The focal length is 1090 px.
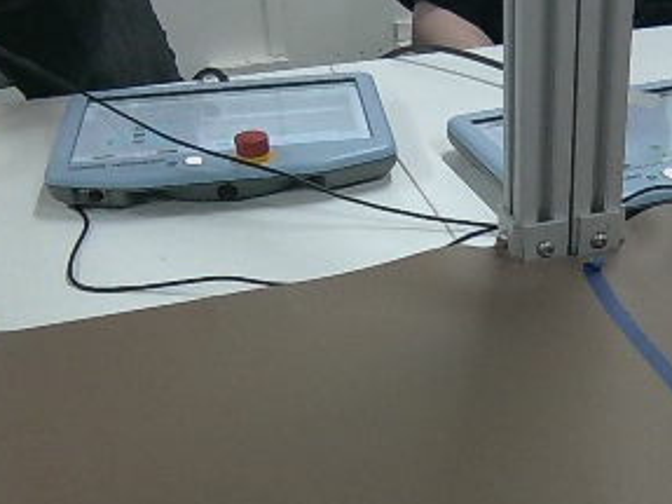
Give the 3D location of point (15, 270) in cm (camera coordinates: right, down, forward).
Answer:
(-24.5, 1.6, 88.6)

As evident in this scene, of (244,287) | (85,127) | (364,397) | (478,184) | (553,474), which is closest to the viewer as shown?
(553,474)

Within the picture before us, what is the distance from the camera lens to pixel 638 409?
47.9 cm

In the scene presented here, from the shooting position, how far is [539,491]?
436 millimetres

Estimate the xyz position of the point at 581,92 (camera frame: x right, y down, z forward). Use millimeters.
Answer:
(128, -84, 564)

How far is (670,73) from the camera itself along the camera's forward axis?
120.1cm

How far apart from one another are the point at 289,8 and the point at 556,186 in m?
2.017

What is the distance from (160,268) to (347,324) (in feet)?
1.094

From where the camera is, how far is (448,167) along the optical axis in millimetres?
1004

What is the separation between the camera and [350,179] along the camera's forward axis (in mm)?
972

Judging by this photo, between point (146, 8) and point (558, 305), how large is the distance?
3.205 feet

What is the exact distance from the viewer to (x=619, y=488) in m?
0.432

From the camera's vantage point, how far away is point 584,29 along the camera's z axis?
1.805ft

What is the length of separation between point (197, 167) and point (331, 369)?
0.462m

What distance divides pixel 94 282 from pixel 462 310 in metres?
0.380

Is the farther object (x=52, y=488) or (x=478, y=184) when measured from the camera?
(x=478, y=184)

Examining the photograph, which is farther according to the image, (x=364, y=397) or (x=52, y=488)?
(x=364, y=397)

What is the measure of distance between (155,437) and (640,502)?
0.215 metres

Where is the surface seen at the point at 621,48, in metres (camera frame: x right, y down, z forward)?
(0.148, -0.106, 0.560)

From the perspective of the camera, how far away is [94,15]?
134.8cm

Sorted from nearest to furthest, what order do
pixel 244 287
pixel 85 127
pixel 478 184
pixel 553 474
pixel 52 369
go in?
pixel 553 474
pixel 52 369
pixel 244 287
pixel 478 184
pixel 85 127

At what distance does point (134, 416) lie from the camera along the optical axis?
1.674 feet
